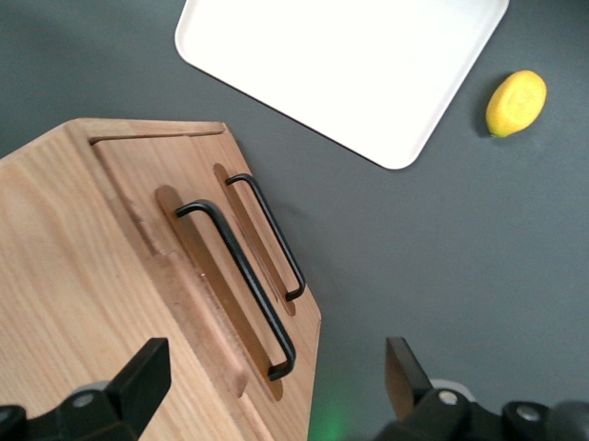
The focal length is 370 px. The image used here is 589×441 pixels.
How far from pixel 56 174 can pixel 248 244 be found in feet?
0.74

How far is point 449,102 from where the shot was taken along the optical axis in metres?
0.49

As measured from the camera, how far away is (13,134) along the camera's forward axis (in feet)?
1.96

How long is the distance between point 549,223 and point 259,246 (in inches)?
16.13

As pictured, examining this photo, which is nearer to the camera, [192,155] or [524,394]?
[192,155]

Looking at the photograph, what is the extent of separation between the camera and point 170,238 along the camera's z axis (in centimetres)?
27.3

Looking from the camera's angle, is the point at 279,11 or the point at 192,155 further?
the point at 279,11

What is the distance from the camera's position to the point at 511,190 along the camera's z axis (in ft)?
1.67

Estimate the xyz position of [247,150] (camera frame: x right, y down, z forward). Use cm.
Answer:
(-7.0, -10.5, 54.9)

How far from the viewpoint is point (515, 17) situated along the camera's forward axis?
1.488 ft

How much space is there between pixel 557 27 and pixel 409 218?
0.30m

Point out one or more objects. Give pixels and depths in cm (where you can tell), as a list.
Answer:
- lemon [515, 102]: 44.5 cm
- cube-shaped wooden cabinet [64, 274]: 25.0 cm
- pale tray [350, 57]: 49.2 cm
- thin black wire handle [249, 273]

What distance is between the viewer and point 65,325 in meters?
0.26

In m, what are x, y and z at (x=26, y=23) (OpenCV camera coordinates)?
(-0.400, -0.295, 0.545)

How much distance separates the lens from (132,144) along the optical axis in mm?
278

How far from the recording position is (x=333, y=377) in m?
0.63

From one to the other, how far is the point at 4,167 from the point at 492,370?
0.68 meters
